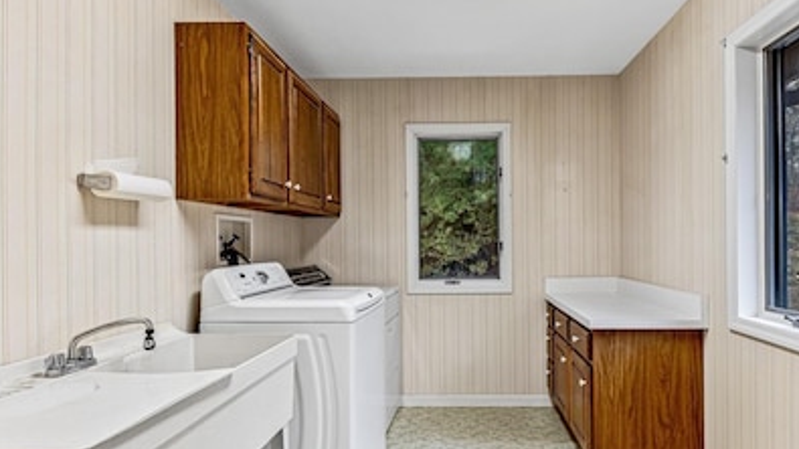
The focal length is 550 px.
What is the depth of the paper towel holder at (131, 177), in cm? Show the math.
Edges: (76, 180), (171, 181)
True size ≈ 31.9 cm
Size in pixels = √((171 − 76)² + (181 − 180)²) = 95 px
Distance = focal length × true size / size in pixels = 550 × 31.9 / 95 = 184.7 cm
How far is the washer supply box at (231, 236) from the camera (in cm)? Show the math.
Edges: (233, 215), (233, 265)
True size ≈ 27.3 cm
Size in pixels = 265 − 215 = 50 px
Distance = focal length × true size / size in pixels = 550 × 27.3 / 50 = 300.3 cm
